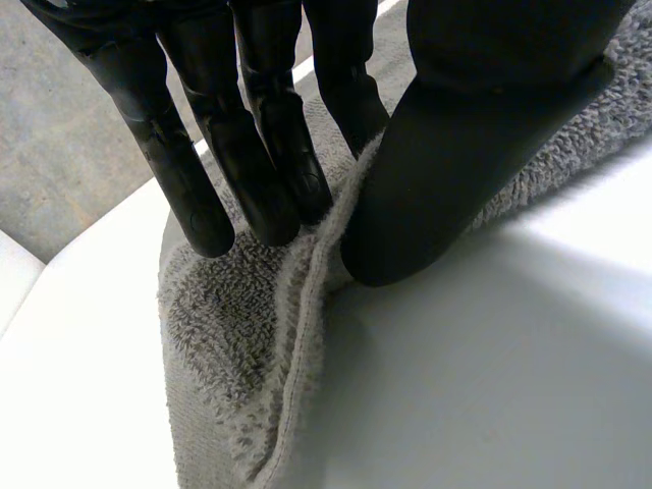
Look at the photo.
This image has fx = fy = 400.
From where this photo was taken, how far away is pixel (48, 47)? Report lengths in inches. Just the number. 20
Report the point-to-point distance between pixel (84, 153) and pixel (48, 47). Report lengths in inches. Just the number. 5
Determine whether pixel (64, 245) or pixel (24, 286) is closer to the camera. pixel (24, 286)
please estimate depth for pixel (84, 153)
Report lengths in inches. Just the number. 22
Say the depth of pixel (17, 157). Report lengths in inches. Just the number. 21
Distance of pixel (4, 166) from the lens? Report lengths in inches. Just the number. 21
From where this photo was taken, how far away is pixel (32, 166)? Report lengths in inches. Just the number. 21
